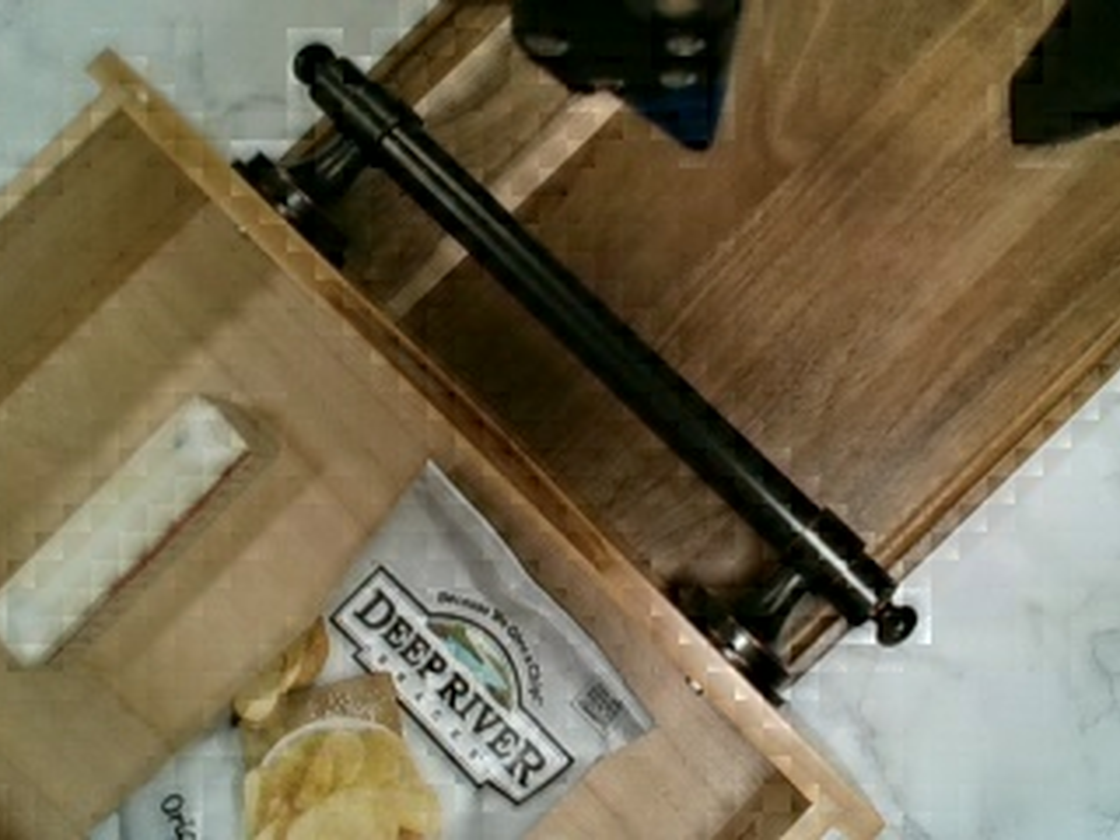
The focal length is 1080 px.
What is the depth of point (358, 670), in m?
0.396
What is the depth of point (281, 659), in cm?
40.5
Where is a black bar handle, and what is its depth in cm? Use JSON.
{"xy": [596, 344], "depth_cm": 37.9}
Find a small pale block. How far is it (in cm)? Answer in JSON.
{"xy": [106, 526], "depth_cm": 40.1}
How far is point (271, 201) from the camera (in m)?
0.375
